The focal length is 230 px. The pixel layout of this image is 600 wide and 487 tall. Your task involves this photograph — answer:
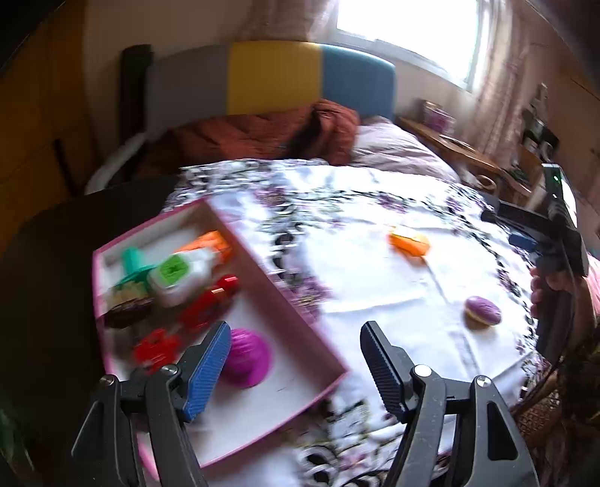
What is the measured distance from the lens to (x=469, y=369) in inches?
7.79

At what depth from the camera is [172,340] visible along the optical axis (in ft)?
0.60

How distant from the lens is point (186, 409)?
0.06 m

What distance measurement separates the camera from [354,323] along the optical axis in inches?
9.28

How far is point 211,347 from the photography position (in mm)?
90

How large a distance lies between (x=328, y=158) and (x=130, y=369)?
68.8 cm

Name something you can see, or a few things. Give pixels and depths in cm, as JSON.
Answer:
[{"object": "rust blanket", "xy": [270, 131], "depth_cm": 65.8}, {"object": "purple round toy", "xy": [482, 311], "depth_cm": 23.2}, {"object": "flowered tablecloth", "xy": [375, 285], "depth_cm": 27.6}, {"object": "orange toy", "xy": [409, 242], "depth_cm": 32.1}, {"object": "pink box", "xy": [285, 296], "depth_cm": 21.9}, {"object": "green label", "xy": [174, 269], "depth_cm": 21.1}]

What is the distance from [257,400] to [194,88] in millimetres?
1034

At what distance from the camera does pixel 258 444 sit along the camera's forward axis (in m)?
0.15

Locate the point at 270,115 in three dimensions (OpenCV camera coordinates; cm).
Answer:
(-9.1, -54.9, 73.6)

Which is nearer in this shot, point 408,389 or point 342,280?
point 408,389

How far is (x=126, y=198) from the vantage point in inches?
14.69

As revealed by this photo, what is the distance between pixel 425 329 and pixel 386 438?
0.452ft

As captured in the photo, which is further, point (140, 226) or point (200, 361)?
point (140, 226)

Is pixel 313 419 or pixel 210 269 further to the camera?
pixel 210 269

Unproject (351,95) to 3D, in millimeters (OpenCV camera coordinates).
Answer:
(245, -724, 794)

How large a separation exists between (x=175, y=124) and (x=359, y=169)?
2.575 ft

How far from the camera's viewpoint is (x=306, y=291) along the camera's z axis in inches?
10.19
